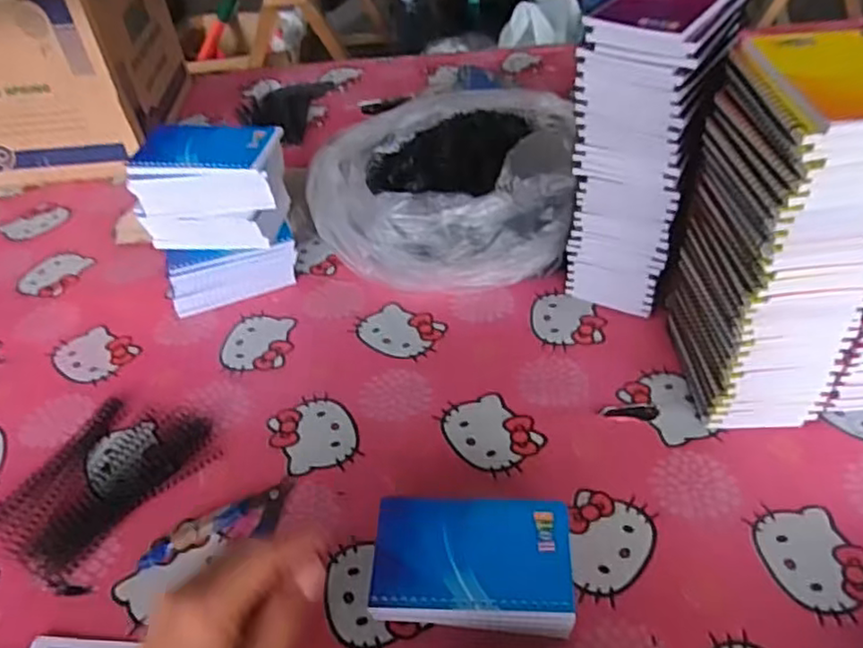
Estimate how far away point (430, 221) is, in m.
0.73
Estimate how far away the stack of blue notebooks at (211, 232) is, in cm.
68.8
